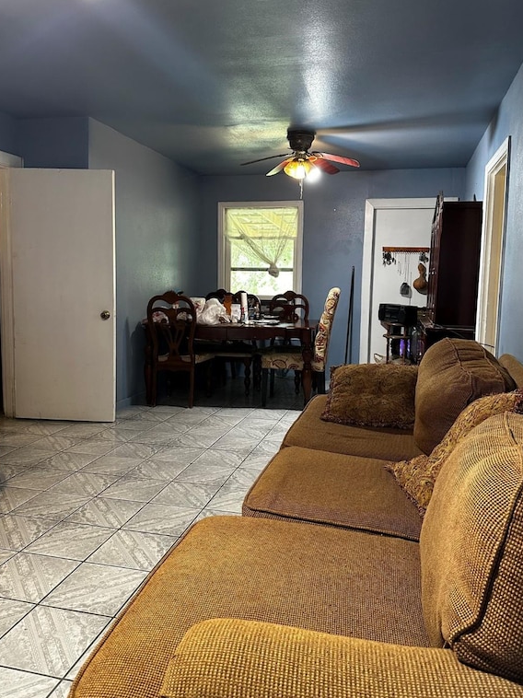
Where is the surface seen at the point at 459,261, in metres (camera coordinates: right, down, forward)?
(1.50, -0.66, 3.90)

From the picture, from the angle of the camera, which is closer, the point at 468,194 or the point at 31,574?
the point at 31,574

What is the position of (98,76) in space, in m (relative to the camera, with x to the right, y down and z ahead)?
(-1.02, -1.71, 3.26)

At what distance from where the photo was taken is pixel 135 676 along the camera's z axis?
3.15ft

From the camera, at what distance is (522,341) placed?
2580mm

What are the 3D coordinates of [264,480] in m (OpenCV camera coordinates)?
(0.01, 0.46, 1.85)

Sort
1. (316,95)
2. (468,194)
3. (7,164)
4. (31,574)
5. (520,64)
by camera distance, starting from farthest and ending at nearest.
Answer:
(468,194), (7,164), (316,95), (520,64), (31,574)

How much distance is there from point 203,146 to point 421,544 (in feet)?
15.2

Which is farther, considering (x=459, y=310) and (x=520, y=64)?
(x=459, y=310)

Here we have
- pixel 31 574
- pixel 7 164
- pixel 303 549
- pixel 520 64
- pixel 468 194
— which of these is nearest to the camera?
pixel 303 549

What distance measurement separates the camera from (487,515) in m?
0.79

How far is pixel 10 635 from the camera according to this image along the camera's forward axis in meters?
1.77

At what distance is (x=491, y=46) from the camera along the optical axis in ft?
8.68

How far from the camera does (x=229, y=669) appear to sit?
76cm

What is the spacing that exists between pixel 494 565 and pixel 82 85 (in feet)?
12.2

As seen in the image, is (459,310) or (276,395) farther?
(276,395)

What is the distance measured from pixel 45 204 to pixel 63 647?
342cm

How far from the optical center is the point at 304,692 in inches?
29.0

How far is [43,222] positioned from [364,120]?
2678 mm

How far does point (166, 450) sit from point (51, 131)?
2773mm

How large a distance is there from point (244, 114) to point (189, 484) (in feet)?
9.04

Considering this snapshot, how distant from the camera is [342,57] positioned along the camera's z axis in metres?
2.89

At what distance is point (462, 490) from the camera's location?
3.01 ft
